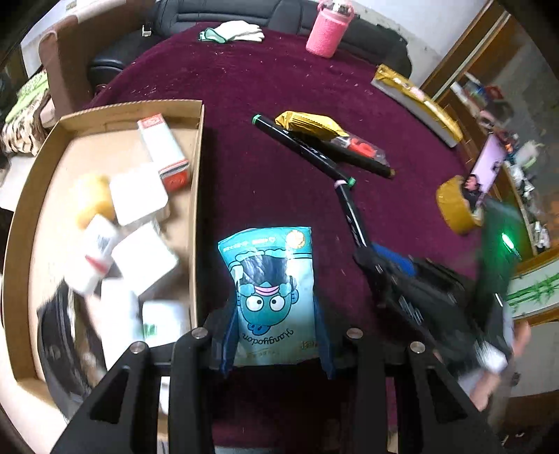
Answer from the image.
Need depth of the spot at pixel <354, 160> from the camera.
26.7 cm or so.

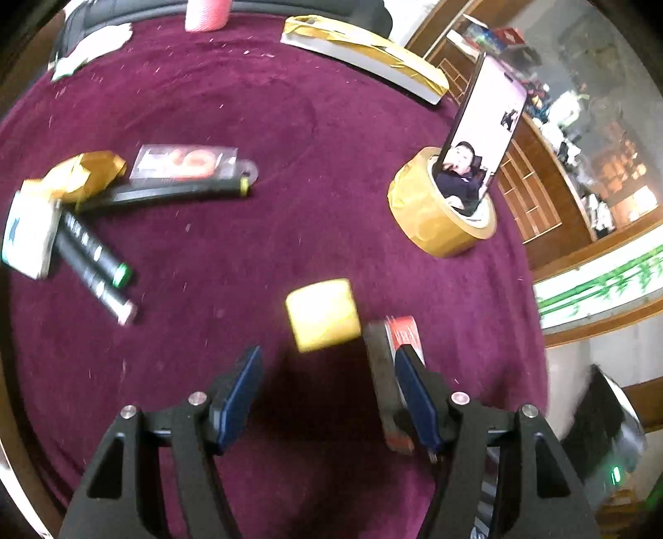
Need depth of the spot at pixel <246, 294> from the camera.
16.2 cm or so.

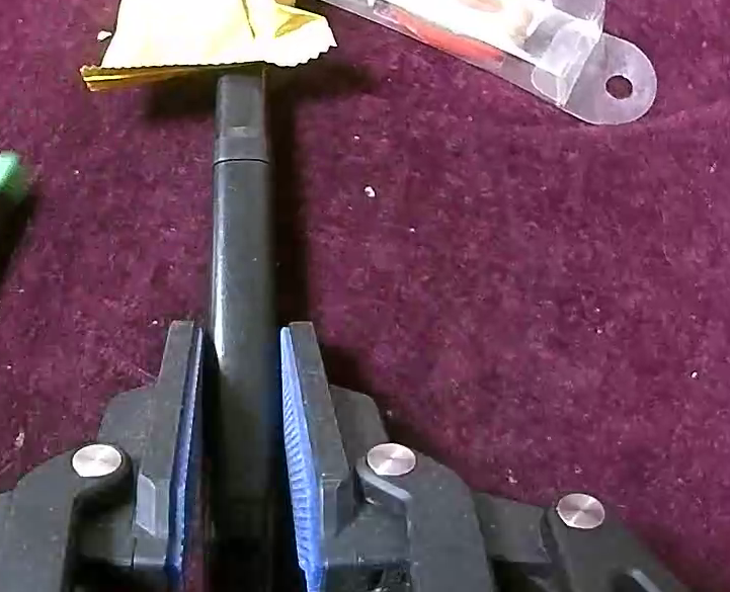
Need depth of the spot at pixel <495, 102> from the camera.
14.5 cm or so.

